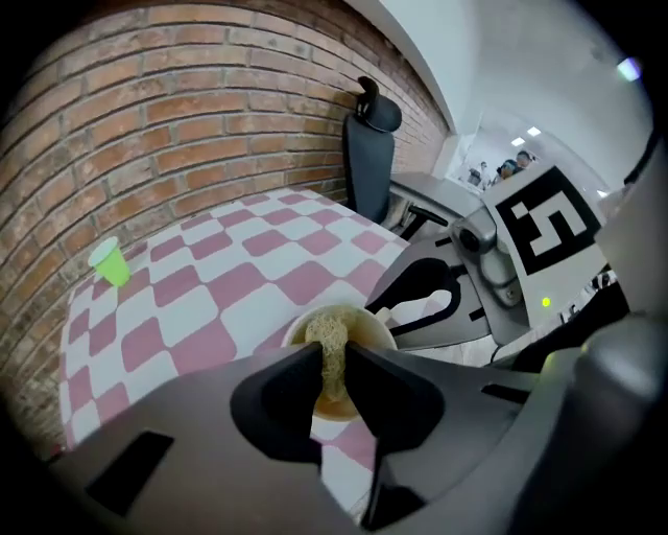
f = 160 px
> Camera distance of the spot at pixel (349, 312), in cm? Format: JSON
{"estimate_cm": 12.7}
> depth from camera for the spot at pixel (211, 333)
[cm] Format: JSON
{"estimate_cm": 17.7}
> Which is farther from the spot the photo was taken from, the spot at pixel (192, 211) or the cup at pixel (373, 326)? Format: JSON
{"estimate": "spot at pixel (192, 211)"}
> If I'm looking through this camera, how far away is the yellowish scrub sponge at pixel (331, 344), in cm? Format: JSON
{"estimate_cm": 10.5}
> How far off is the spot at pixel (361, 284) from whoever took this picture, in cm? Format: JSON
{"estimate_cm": 27.9}
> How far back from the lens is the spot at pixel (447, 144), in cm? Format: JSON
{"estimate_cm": 173.6}
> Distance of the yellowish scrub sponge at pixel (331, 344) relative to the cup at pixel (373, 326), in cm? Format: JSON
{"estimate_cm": 4.3}
